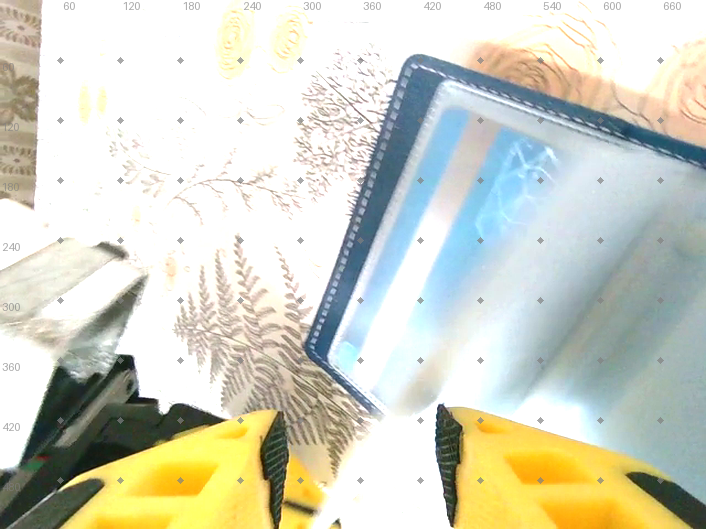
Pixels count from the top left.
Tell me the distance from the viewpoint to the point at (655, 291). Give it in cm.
9.4 cm
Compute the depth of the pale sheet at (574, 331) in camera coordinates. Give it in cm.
10.5 cm
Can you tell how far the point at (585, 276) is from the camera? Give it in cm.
10.1 cm
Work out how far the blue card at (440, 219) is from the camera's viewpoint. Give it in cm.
11.7 cm
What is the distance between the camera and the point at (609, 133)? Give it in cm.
9.4 cm
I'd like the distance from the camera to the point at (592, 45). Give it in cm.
10.1 cm
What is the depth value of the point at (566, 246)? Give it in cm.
10.1 cm
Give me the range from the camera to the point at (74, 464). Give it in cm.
12.3 cm
